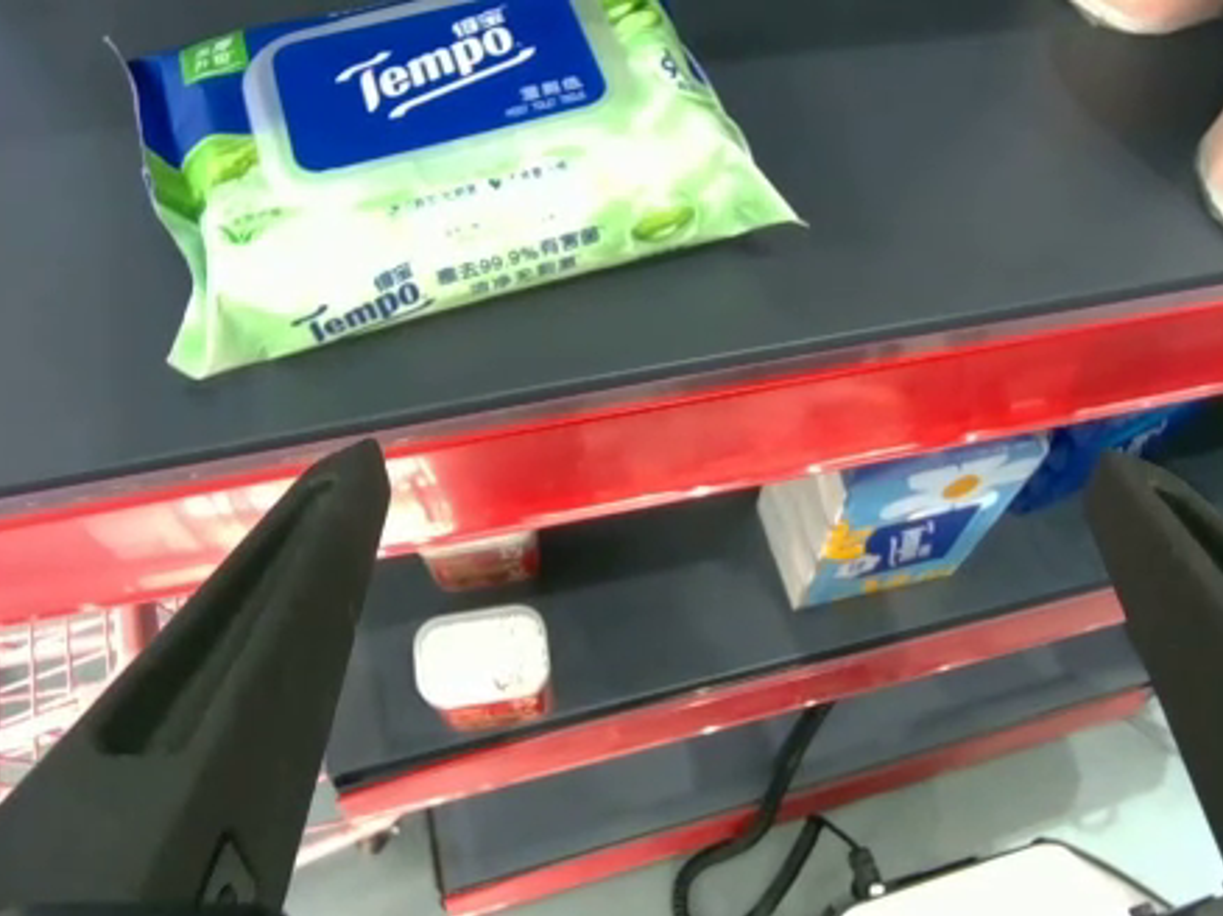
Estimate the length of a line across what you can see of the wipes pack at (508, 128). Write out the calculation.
True span ≈ 17.9 cm
Edge pixels: (160, 220), (703, 78)
Apparent span = √((703 − 160)² + (220 − 78)²) = 561 px
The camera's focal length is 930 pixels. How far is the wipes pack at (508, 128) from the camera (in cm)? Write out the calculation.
Depth = focal length × true span / apparent span = 930 × 17.9 / 561 = 29.7 cm
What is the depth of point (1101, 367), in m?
0.339
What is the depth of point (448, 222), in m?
0.274
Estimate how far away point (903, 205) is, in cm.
34.4
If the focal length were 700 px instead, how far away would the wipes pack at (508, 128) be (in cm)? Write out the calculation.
Depth = focal length × true span / apparent span = 700 × 17.9 / 561 = 22.3 cm
